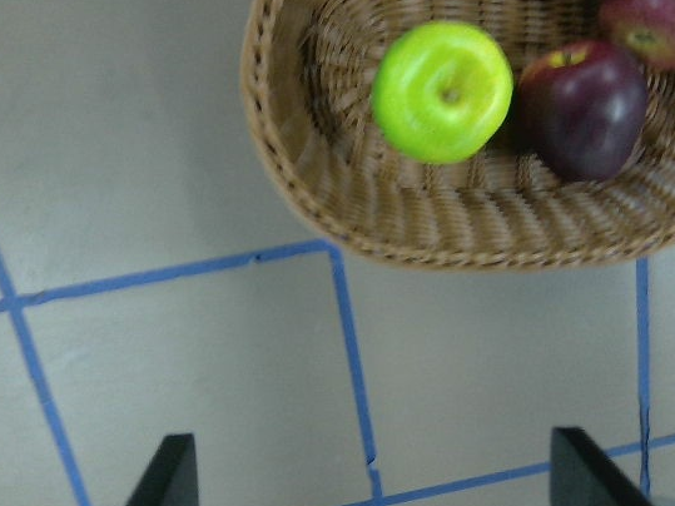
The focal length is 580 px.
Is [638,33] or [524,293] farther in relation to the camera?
[524,293]

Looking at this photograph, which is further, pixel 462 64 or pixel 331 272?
pixel 331 272

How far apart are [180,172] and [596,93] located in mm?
266

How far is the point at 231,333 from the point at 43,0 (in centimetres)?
25.7

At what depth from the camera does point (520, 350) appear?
18.69 inches

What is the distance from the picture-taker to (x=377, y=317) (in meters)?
0.450

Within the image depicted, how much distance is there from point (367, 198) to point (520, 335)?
18.1 centimetres

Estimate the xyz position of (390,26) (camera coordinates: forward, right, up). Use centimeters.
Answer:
(38.0, 3.5, 14.9)

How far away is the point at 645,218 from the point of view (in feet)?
1.321

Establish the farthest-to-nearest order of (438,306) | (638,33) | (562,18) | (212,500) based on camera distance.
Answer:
(212,500) > (438,306) > (562,18) > (638,33)

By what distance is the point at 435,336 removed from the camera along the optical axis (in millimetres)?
461

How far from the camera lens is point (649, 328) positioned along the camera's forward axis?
48.3 centimetres

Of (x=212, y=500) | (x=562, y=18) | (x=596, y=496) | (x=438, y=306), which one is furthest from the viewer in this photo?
(x=212, y=500)

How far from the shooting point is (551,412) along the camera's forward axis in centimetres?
49.8

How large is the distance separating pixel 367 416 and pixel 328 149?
0.724 feet

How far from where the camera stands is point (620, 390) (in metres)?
0.499

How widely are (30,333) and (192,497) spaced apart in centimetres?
33.5

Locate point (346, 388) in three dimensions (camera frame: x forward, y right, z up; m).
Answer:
(0.466, 0.007, -0.108)

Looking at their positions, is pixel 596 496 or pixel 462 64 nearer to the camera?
pixel 596 496

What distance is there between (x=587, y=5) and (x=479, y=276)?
0.668 feet

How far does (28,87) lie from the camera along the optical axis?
14.55 inches

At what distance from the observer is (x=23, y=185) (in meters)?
0.388

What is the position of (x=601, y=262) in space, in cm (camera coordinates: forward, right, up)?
(39.0, 17.5, -0.6)
